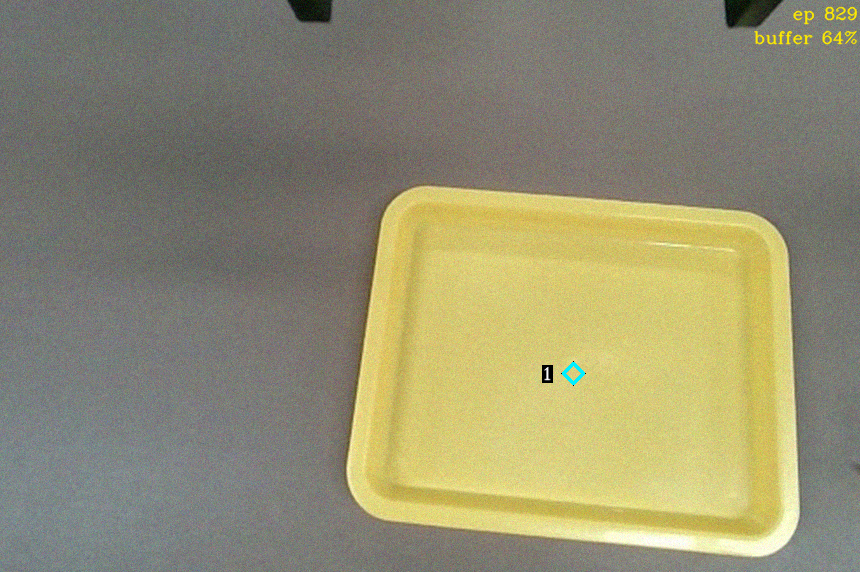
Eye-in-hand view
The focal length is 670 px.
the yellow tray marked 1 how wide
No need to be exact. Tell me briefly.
Edge to edge, the yellow tray marked 1 spans 33 centimetres.
